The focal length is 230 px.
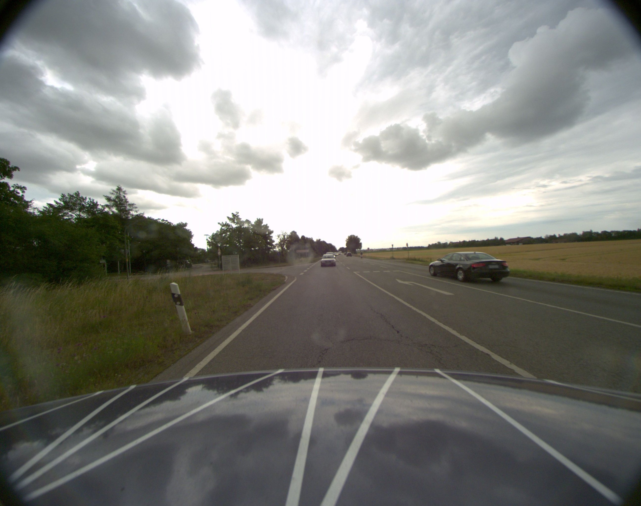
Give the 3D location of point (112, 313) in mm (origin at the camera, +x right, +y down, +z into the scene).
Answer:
(-6043, 1683, 6490)

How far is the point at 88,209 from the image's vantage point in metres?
34.1

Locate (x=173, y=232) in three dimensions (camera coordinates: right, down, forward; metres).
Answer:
(-33.64, -5.32, 51.22)

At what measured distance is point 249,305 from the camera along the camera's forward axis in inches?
294

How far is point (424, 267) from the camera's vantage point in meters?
21.5

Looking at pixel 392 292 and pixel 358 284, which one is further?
pixel 358 284

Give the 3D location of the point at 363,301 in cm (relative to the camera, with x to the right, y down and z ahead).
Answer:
(143, 156, 775)

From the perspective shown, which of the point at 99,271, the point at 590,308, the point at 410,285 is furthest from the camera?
the point at 99,271

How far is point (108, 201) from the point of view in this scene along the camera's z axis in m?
38.3

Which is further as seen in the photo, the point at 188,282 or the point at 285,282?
the point at 285,282

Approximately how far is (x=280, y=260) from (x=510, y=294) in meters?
49.7

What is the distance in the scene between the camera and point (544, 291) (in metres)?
8.61

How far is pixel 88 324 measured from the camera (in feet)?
18.6

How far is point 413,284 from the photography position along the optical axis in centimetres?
1130

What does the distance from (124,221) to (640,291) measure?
56986mm

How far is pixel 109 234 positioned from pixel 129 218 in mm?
14909

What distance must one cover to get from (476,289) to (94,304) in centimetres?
1375

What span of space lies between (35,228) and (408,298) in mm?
15272

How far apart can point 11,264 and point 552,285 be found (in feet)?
74.6

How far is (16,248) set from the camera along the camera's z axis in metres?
9.55

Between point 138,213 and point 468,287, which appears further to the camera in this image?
point 138,213

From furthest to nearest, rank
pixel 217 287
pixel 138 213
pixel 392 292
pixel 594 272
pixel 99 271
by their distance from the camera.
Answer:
pixel 138 213, pixel 594 272, pixel 99 271, pixel 217 287, pixel 392 292

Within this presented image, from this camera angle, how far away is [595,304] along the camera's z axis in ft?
21.1
